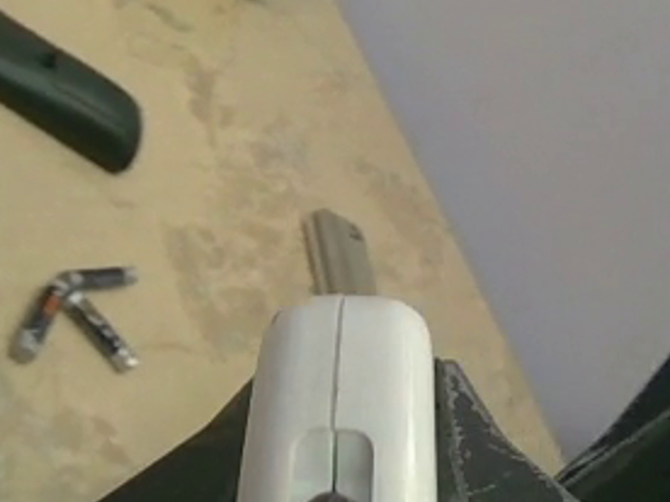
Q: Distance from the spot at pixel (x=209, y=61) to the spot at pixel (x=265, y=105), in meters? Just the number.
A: 0.053
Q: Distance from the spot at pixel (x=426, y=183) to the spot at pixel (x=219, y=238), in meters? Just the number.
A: 0.337
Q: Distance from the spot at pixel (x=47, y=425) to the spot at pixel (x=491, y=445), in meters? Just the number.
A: 0.323
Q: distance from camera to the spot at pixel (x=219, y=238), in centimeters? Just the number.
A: 55.2
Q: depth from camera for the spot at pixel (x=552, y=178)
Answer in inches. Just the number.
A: 32.7
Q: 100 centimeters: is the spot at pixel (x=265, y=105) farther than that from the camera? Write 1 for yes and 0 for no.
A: 0
